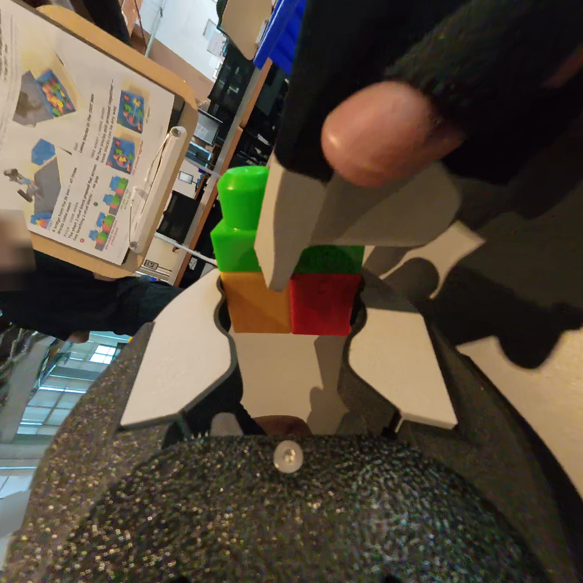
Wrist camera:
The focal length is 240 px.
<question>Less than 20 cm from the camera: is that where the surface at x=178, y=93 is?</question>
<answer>no</answer>
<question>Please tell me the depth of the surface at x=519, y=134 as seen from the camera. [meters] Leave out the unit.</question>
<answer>0.07</answer>
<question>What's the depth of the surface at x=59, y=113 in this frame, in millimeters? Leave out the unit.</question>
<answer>358</answer>
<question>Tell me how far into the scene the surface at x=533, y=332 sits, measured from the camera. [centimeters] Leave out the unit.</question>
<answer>9</answer>
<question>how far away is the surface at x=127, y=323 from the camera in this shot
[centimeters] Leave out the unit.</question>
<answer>126</answer>
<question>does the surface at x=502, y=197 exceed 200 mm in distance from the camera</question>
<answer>no</answer>
